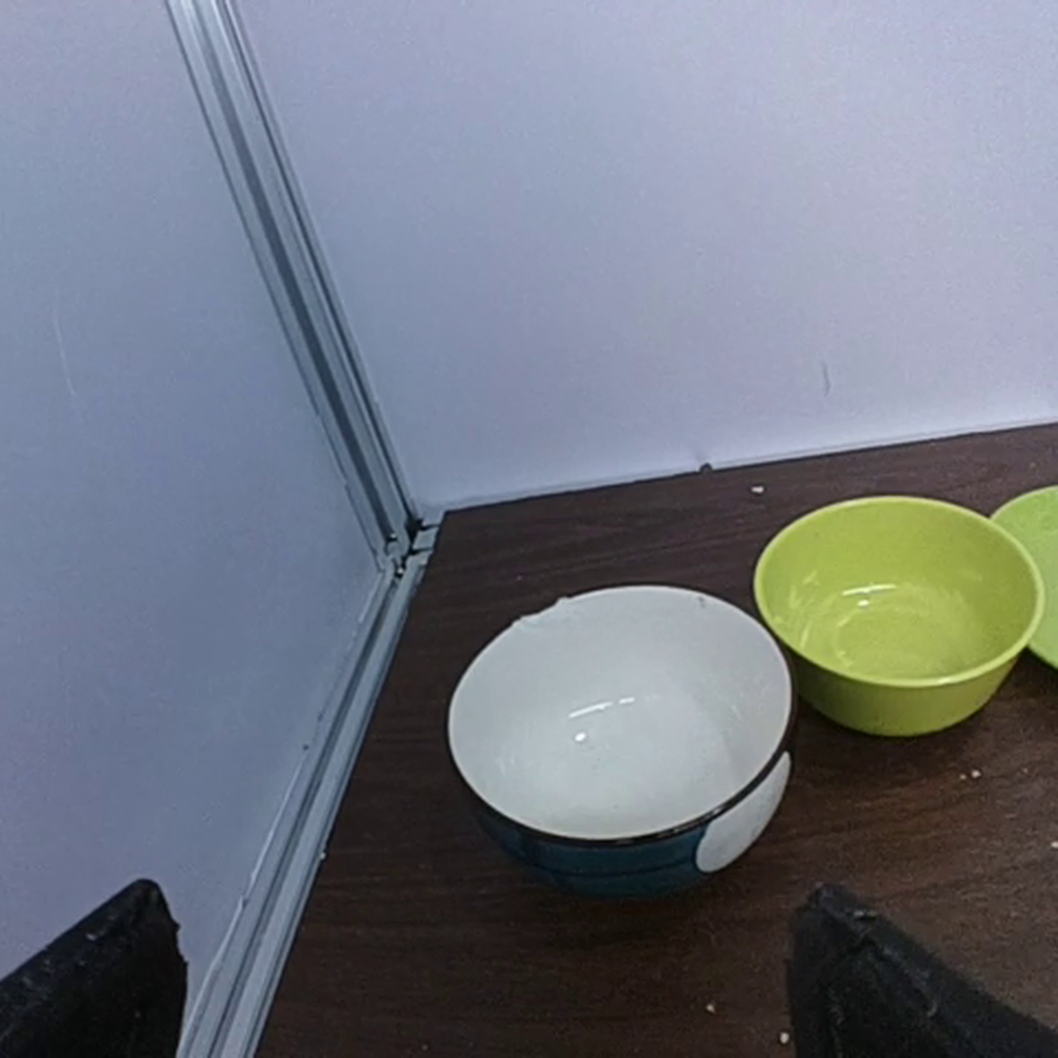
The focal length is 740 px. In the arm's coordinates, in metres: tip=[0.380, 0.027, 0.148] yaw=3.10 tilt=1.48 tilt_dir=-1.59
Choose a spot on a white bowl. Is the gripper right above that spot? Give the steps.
White bowl: at (622, 721)
Spot straight below the gripper: below the image
Error right in the image: about 0.025 m
Error up in the image: about 0.147 m
Image right, in the arm's axes = (cos(yaw), sin(yaw)) = (cos(3.10), sin(3.10)) = (-0.999, 0.042)
Image up, in the arm's axes = (-sin(yaw), cos(yaw)) = (-0.042, -0.999)
Move = error right * image right + error up * image up = 0.025 * (-0.999, 0.042) + 0.147 * (-0.042, -0.999) = (-0.031, -0.146) m
Target = tip + move = (0.380, 0.027) + (-0.031, -0.146) = (0.349, -0.119) m
Length of the move = sqrt((-0.031)^2 + (-0.146)^2) = 0.149 m
Lined up (within 0.02 m)? 0.149 >= 0.02, so no
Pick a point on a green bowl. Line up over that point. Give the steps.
Green bowl: at (902, 600)
Spot straight below the gripper: below the image
Error right in the image: about 0.157 m
Error up in the image: about 0.184 m
Image right, in the arm's axes = (cos(yaw), sin(yaw)) = (cos(3.10), sin(3.10)) = (-0.999, 0.042)
Image up, in the arm's axes = (-sin(yaw), cos(yaw)) = (-0.042, -0.999)
Move = error right * image right + error up * image up = 0.157 * (-0.999, 0.042) + 0.184 * (-0.042, -0.999) = (-0.165, -0.177) m
Target = tip + move = (0.380, 0.027) + (-0.165, -0.177) = (0.215, -0.150) m
Length of the move = sqrt((-0.165)^2 + (-0.177)^2) = 0.242 m
Lined up already (within 0.02 m)? 0.242 >= 0.02, so no
